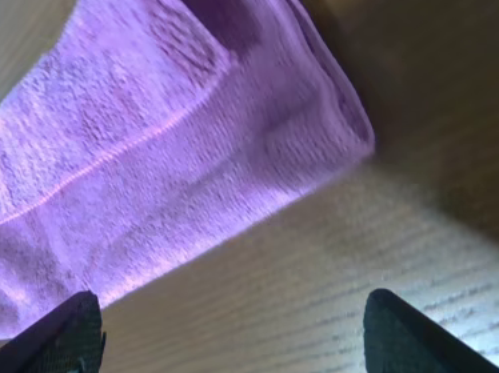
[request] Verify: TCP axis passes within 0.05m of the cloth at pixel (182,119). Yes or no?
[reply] yes
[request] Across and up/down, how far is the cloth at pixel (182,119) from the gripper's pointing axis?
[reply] 17mm left / 21mm up
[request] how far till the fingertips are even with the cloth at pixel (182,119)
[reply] around 79mm
